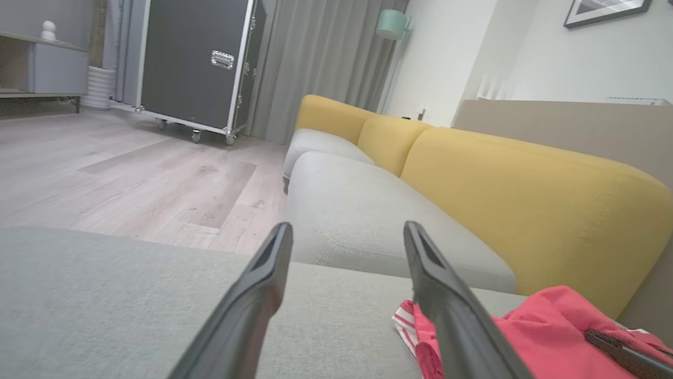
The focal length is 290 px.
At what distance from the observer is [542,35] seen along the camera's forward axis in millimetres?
1612

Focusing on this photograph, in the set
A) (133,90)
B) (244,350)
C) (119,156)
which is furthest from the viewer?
(133,90)

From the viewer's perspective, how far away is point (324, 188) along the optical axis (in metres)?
0.892

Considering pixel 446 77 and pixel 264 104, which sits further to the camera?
pixel 264 104

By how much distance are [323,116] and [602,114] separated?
211.9 centimetres

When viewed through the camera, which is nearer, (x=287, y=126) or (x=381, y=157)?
(x=381, y=157)

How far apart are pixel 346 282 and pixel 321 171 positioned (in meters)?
0.749

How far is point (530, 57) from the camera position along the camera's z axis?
1677 mm

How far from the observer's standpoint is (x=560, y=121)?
1.090 metres

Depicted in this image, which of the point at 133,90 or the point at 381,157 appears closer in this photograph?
the point at 381,157

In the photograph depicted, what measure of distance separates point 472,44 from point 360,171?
129.5 cm

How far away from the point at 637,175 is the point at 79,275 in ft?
3.350

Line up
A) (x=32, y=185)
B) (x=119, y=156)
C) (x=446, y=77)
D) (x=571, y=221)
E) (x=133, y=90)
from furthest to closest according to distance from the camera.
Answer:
(x=133, y=90) → (x=446, y=77) → (x=119, y=156) → (x=32, y=185) → (x=571, y=221)

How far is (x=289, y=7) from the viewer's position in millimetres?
3197

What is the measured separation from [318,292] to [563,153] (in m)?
0.838

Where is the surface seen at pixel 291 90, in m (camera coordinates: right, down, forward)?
(-0.527, -1.159, 3.420)

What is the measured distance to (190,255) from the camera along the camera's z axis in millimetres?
354

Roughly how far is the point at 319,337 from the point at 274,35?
11.711 ft

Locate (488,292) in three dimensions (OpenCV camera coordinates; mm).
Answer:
(267, 180, 476)

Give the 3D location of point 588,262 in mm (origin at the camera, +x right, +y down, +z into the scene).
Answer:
(600, 171, 630)

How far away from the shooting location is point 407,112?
2.641 m

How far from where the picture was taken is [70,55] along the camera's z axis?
2.017 meters

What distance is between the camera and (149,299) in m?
0.255
